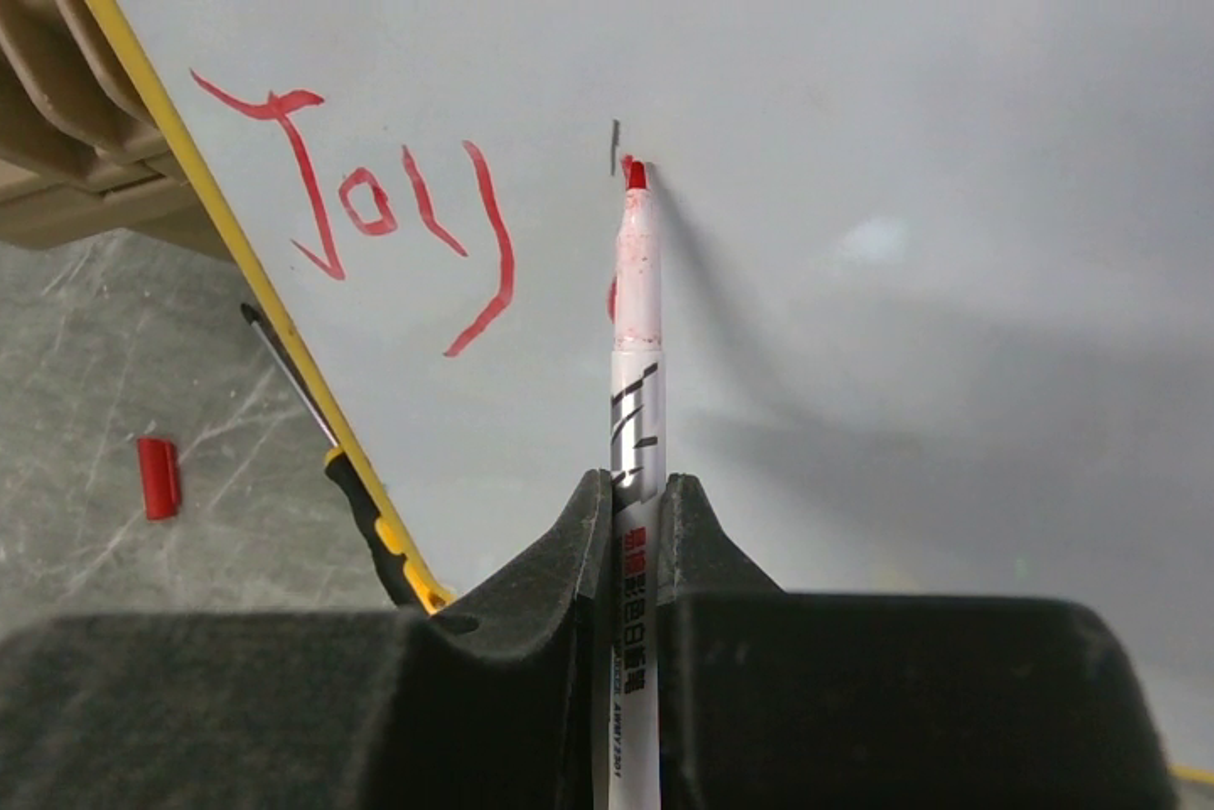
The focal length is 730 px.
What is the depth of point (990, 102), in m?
0.116
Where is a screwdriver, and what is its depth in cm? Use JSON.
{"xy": [410, 591], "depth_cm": 31.3}
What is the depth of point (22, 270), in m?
0.399
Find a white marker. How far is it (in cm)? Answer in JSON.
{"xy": [638, 471], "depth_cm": 12.6}
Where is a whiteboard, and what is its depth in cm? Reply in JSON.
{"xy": [1020, 206], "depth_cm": 12.8}
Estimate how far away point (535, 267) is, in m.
0.161
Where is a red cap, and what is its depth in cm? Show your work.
Location: (157, 451)
Endpoints: (155, 438), (163, 518)
Apparent size = √((163 - 155)² + (518 - 438)²) = 80 px
Actual size ≈ 4.1 cm
Depth = focal length × actual size / apparent size = 730 × 4.1 / 80 = 37.4 cm
